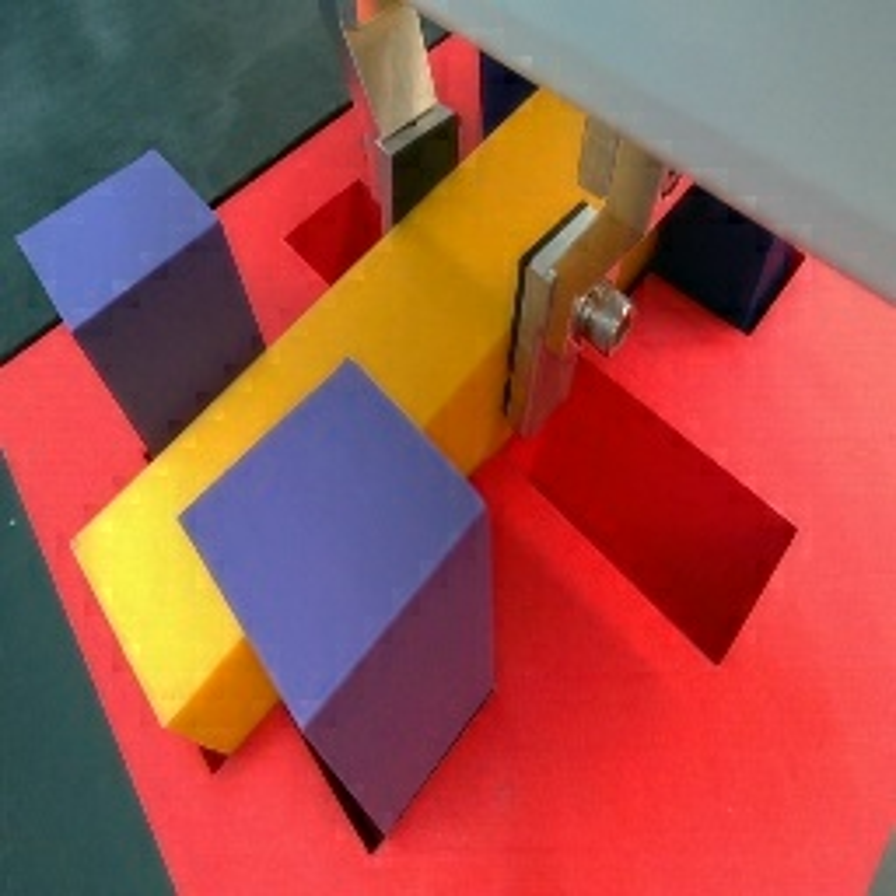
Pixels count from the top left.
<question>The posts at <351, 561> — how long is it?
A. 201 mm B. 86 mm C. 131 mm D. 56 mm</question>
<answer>D.</answer>
